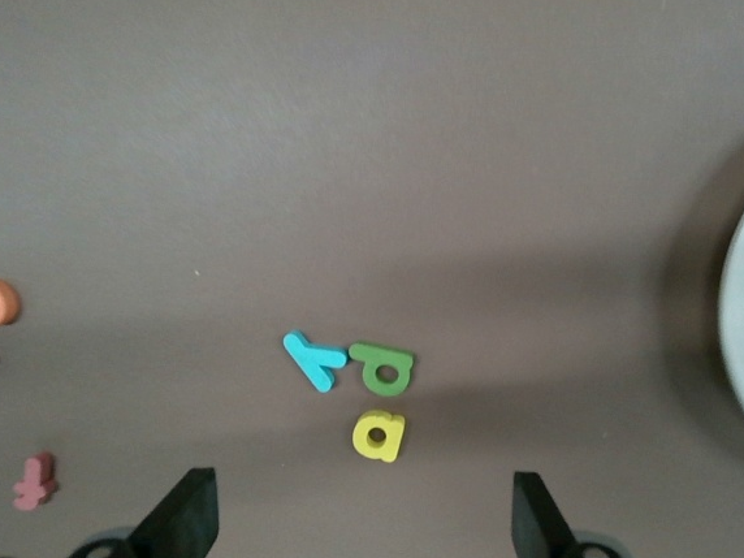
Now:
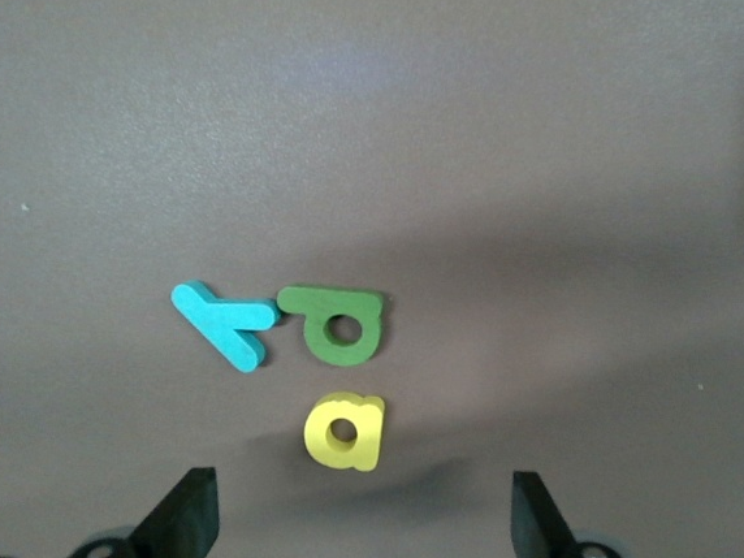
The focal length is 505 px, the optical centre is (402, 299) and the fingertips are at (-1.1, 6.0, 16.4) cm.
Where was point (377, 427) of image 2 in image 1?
[399, 435]
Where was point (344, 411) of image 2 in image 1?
[379, 423]
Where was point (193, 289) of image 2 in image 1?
[297, 337]
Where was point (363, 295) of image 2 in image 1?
[402, 355]
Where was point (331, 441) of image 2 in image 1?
[368, 441]
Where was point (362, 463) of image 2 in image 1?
[386, 456]
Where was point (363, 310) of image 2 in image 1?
[401, 363]
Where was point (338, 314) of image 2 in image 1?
[385, 364]
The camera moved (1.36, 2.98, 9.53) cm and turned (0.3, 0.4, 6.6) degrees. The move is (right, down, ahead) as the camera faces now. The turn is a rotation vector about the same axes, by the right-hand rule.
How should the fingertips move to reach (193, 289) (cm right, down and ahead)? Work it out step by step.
In image 1: (297, 337)
Lens distortion: small
With the camera's turn undone = (297, 337) rotated by (-0.3, -0.4, -6.6) degrees = (299, 352)
Disparity in x = 299 − 193 = 106 px
Pixels from centre = 299 − 402 = -103 px
Depth = (focal length × move right − pixels from centre × move ahead) ÷ disparity = (505 × 1.36 − (-103) × 9.53) ÷ 106 = (686.8 − (-981.59)) ÷ 106 = 1668.39 ÷ 106 = 15.7 cm
Right of the camera = (x − centre x) × depth ÷ focal length = (193 − 402) × 15.7 ÷ 505 = -6.5 cm
Down from the camera = (y − centre y) × depth ÷ focal length = (289 − 299) × 15.7 ÷ 505 = -0.3 cm
From the fingertips = (right, down, depth) − fingertips = (-6.5, -0.3, 15.7) − (-1.1, 6.0, 16.4) = (-5.4, -6.3, -0.7) cm
Between the fingers? no
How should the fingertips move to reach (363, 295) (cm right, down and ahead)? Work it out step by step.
In image 1: (402, 355)
Lens distortion: small
With the camera's turn undone = (402, 355) rotated by (-0.3, -0.4, -6.6) degrees = (405, 358)
Disparity in y = 358 − 295 = 63 px
Pixels from centre = 358 − 299 = 59 px
Depth = (focal length × move down − pixels from centre × move ahead) ÷ disparity = (505 × 2.98 − 59 × 9.53) ÷ 63 = (1504.9 − 562.27) ÷ 63 = 942.63 ÷ 63 = 15.0 cm
Right of the camera = (x − centre x) × depth ÷ focal length = (363 − 402) × 15.0 ÷ 505 = -1.2 cm
Down from the camera = (y − centre y) × depth ÷ focal length = (295 − 299) × 15.0 ÷ 505 = -0.1 cm
From the fingertips = (right, down, depth) − fingertips = (-1.2, -0.1, 15.0) − (-1.1, 6.0, 16.4) = (-0.1, -6.1, -1.4) cm
Between the fingers? no
